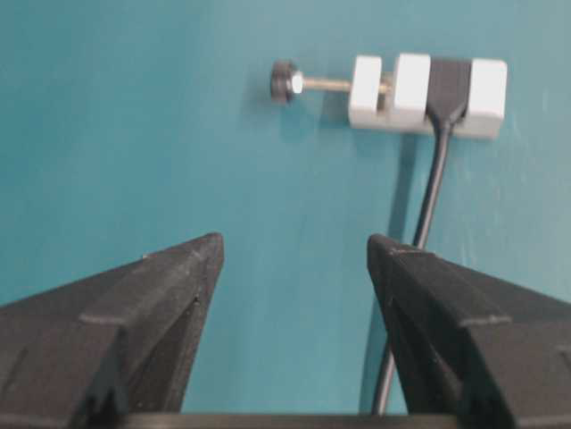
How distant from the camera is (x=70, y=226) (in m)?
0.265

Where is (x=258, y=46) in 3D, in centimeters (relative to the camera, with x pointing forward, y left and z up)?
(28.5, 0.9, 8.3)

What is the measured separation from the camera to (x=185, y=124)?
0.904 feet

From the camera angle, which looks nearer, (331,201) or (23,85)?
(331,201)

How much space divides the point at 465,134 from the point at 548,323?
169mm

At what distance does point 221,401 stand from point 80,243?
98 mm

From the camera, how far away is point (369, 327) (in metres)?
0.228

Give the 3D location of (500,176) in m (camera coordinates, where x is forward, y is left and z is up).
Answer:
(0.241, -0.096, 0.015)

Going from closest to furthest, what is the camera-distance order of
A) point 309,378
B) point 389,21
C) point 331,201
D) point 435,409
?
point 435,409 < point 309,378 < point 331,201 < point 389,21

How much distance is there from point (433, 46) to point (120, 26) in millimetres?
162

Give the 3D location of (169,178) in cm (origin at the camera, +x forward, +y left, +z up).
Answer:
(26.6, 5.0, 1.6)

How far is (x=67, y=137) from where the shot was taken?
28.3cm

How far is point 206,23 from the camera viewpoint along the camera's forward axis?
11.61 inches

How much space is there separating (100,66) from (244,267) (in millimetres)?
136

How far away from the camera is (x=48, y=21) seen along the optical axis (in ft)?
1.025

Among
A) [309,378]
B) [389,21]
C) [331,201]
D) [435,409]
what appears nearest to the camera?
[435,409]

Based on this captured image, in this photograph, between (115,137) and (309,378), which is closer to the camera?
(309,378)

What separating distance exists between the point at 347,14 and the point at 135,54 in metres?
0.111

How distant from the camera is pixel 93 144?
0.917ft

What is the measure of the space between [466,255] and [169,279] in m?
0.148

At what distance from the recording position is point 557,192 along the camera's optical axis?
9.24 inches

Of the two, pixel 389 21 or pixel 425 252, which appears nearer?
pixel 425 252

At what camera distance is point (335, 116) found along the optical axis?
264mm
